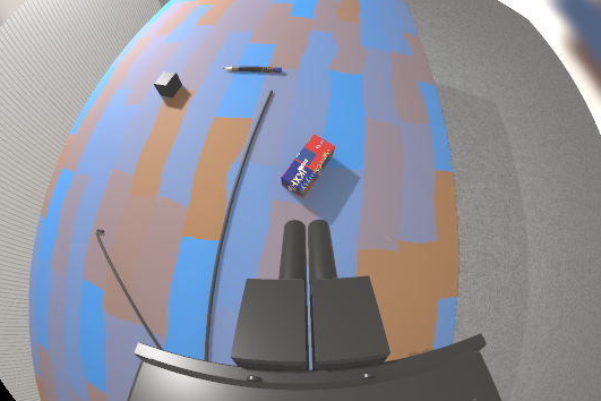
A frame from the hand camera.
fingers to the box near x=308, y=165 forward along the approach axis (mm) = 100
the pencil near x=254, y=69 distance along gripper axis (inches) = 9.0
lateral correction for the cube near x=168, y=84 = left
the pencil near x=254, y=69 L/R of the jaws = left
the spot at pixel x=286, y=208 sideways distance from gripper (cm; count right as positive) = -2.0
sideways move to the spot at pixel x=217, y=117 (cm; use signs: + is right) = -11.2
